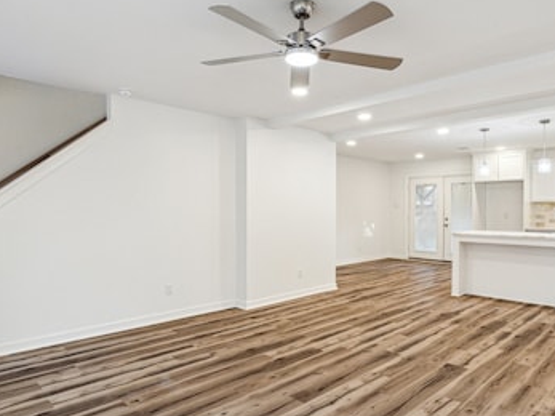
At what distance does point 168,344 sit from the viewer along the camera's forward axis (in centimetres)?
395

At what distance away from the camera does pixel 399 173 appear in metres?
10.2

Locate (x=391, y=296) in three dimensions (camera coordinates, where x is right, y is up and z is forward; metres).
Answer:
(1.71, -1.33, 5.79)

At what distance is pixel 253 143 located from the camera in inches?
213

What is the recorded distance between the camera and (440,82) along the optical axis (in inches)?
149

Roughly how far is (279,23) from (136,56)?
1.36m

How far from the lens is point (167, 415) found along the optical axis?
8.52ft

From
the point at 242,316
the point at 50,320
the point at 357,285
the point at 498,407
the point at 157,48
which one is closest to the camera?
the point at 498,407

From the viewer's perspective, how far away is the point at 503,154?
781 cm

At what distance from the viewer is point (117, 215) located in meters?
4.53

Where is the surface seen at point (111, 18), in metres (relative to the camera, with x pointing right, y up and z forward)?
(-1.11, 1.27, 2.75)

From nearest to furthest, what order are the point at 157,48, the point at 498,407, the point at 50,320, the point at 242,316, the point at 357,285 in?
the point at 498,407 < the point at 157,48 < the point at 50,320 < the point at 242,316 < the point at 357,285

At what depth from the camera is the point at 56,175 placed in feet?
13.7

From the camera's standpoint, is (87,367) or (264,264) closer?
(87,367)

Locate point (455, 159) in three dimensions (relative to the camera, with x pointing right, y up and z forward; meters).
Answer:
(4.21, 1.14, 9.13)

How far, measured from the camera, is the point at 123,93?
14.5ft

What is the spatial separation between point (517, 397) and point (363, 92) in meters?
3.14

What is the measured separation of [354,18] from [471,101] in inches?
114

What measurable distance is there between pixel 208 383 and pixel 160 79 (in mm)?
2818

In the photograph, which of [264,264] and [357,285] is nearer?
[264,264]

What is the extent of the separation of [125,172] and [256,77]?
190 cm

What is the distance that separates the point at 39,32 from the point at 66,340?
2886 millimetres

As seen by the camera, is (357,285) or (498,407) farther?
(357,285)
